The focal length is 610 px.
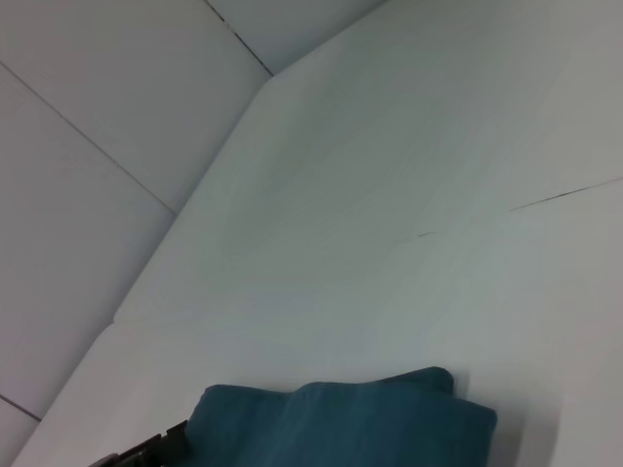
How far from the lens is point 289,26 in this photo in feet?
3.784

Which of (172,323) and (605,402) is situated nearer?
(605,402)

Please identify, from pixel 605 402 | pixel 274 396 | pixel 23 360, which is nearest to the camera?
pixel 605 402

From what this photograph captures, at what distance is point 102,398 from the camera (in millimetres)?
757

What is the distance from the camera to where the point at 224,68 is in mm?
1205

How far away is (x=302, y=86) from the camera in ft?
3.427

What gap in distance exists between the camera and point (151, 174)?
1.063 meters

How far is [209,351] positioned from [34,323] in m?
0.385

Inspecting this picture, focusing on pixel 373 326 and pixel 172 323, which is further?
pixel 172 323

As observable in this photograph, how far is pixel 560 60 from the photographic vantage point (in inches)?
21.25

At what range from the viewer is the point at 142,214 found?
1038mm

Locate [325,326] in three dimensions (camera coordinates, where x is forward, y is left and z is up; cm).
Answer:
(52.1, -1.2, -7.8)

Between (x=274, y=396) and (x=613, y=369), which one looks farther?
(x=274, y=396)

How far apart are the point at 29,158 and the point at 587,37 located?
2.523 feet

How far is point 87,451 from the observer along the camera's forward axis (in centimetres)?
68.6

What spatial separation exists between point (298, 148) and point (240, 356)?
0.366 meters

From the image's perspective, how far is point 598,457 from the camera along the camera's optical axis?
0.953ft

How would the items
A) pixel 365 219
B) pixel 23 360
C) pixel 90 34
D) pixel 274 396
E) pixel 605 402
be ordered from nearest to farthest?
pixel 605 402
pixel 274 396
pixel 365 219
pixel 23 360
pixel 90 34

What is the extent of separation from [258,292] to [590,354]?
0.383m

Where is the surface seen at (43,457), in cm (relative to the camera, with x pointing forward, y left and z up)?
(76.3, 32.6, -27.3)

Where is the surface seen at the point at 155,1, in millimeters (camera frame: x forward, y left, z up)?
(1121, 280, 417)

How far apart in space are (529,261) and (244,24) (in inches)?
36.88

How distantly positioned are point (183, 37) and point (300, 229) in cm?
63.4
